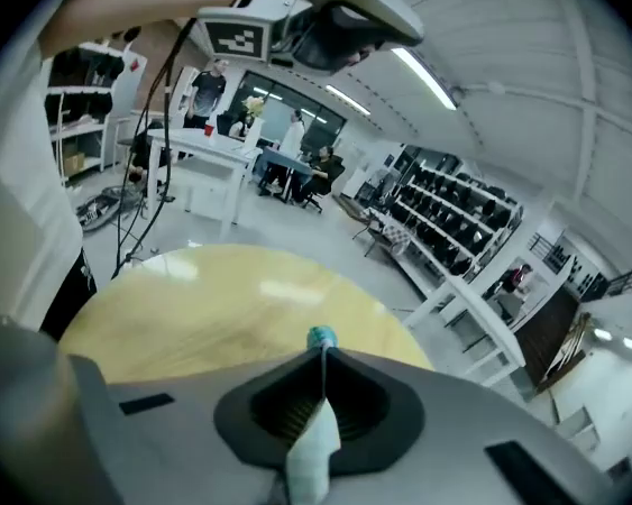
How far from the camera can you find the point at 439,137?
9.926 feet

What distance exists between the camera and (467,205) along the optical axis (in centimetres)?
204.5

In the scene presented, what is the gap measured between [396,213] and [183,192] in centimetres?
364.9

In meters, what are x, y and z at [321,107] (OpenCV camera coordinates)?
(0.135, -4.716, 4.610)

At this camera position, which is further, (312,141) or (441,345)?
(312,141)

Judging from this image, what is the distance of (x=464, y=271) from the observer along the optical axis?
1838mm

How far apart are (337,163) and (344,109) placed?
3098mm

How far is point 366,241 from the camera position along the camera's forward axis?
343.7 centimetres

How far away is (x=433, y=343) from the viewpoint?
5.331ft

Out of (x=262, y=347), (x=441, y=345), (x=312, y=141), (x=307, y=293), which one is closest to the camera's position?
(x=262, y=347)

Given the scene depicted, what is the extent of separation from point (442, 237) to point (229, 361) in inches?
117.95

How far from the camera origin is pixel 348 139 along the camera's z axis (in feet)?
16.386

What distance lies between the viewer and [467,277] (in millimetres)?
2032

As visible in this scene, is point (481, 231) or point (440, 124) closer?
point (481, 231)

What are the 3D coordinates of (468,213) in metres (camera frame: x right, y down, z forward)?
(2.304, -0.628, 2.018)

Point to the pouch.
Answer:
(311, 453)

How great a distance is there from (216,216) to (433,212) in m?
3.243

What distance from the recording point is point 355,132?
4.882 m
